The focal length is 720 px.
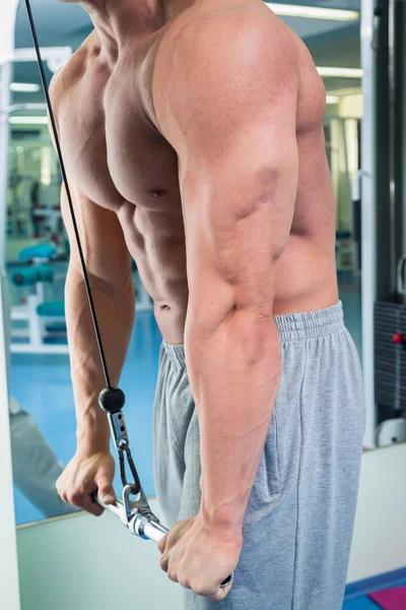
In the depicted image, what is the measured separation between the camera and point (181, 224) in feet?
3.87

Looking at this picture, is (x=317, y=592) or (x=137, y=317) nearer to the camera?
(x=317, y=592)

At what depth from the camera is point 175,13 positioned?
1.03m

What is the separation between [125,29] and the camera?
1122mm

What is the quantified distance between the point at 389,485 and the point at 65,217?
176 centimetres

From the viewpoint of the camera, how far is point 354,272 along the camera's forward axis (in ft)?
8.64

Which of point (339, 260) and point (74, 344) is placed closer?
point (74, 344)

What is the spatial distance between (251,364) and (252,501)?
10.6 inches

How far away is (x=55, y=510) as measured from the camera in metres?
2.08

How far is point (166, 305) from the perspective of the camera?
1.29m

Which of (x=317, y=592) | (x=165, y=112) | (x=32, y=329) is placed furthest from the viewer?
(x=32, y=329)

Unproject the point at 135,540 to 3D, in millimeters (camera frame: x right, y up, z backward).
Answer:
(-201, -700, -2152)

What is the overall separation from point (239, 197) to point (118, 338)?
0.64 metres

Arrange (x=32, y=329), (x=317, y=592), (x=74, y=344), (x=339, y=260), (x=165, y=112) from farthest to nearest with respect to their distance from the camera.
(x=339, y=260), (x=32, y=329), (x=74, y=344), (x=317, y=592), (x=165, y=112)

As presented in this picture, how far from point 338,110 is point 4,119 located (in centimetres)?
115

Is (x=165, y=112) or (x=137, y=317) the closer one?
(x=165, y=112)

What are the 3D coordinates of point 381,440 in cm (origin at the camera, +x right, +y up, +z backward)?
(67, -51, -271)

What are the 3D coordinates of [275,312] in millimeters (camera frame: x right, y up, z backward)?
(117, -12, -1161)

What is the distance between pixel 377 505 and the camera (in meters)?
2.65

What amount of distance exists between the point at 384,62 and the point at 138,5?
1.69 metres

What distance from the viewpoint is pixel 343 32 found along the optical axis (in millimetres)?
2453

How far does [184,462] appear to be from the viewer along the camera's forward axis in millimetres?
1313

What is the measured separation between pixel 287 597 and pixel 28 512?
1082mm
